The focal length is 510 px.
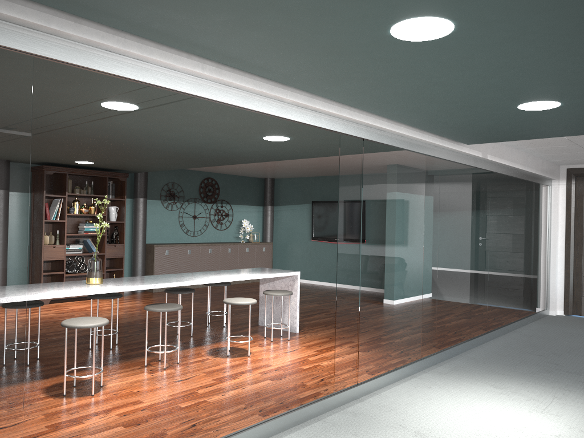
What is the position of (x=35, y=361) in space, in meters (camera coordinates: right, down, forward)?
(-2.21, 1.23, 4.37)

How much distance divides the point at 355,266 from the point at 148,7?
2.33 meters

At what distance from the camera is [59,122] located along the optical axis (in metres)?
4.15

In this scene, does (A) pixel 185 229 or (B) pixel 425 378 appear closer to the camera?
(B) pixel 425 378

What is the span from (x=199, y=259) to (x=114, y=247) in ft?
5.86

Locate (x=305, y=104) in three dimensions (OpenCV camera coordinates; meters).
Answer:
(0.08, -0.69, 3.05)

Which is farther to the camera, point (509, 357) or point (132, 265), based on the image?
point (132, 265)

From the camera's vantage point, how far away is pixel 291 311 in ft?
19.1

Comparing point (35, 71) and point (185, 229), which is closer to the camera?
point (35, 71)

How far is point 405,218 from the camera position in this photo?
417 centimetres

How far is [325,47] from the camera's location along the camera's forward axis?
223 centimetres

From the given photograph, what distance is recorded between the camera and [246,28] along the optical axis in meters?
2.03

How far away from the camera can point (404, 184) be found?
4.14 metres

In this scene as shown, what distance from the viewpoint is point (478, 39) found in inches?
82.5

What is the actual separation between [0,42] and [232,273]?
12.4 feet

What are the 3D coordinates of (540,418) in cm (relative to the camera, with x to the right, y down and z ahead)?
(165, 132, 335)

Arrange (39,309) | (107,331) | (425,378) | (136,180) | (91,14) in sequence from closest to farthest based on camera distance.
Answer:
(91,14) < (425,378) < (39,309) < (107,331) < (136,180)

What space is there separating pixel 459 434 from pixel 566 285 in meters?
5.24

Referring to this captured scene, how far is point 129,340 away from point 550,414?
3879 mm

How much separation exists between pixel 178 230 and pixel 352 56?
7649mm

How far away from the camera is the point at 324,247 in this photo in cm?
1029

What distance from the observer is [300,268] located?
35.1 ft

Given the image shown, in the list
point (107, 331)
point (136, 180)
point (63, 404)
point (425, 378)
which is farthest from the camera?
point (136, 180)
